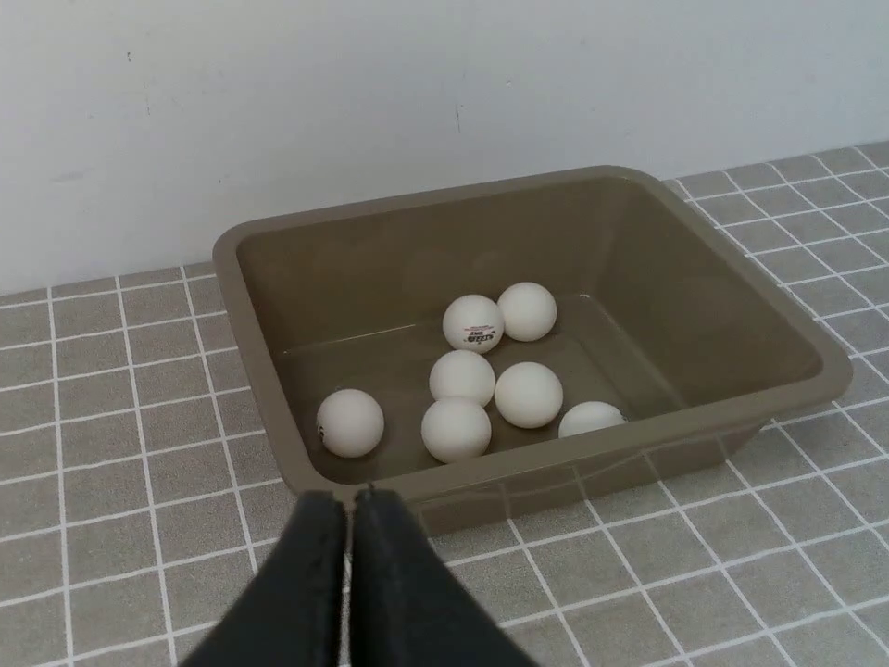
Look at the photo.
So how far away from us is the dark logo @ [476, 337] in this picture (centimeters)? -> 54.7 centimeters
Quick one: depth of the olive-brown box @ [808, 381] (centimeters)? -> 41.4 centimeters
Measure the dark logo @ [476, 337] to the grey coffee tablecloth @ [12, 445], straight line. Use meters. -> 0.295 meters
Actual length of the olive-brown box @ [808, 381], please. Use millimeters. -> 299 millimeters
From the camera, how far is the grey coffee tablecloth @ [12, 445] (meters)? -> 0.496 meters
